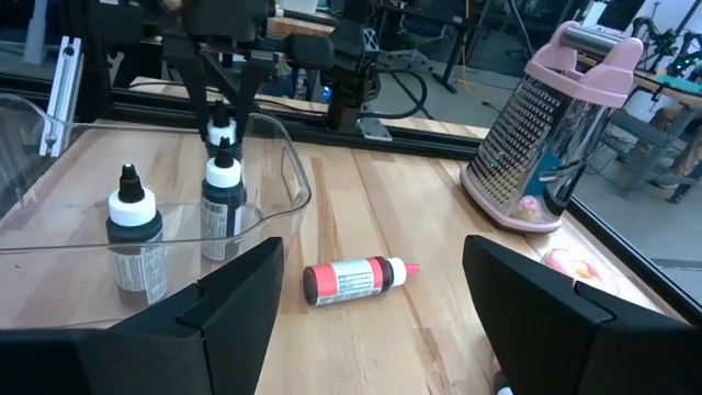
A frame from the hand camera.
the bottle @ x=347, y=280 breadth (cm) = 3.2
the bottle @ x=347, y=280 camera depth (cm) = 31.1
